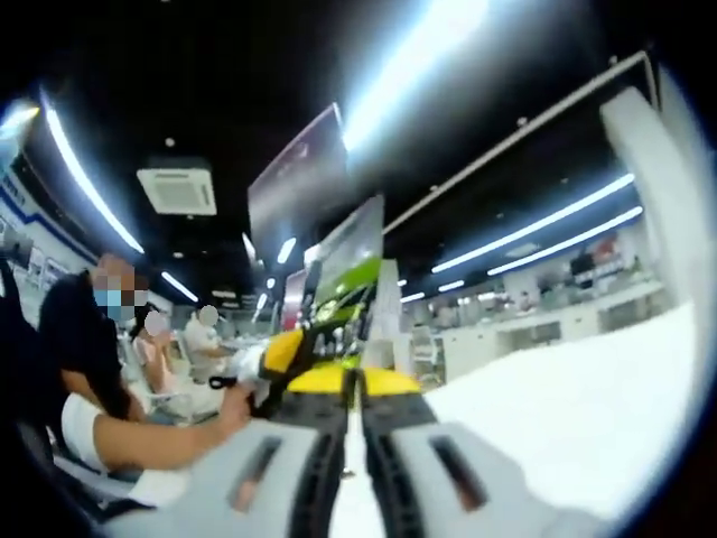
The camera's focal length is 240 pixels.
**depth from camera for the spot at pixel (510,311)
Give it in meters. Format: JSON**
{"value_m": 4.009}

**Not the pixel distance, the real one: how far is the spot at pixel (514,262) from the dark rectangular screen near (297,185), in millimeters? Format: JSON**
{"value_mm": 5121}

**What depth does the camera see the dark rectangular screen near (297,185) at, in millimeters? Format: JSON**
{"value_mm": 735}

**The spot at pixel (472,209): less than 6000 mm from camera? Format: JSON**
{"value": true}

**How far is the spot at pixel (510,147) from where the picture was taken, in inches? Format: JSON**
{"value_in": 81.2}

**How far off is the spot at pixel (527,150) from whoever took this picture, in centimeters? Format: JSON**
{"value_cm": 203.8}

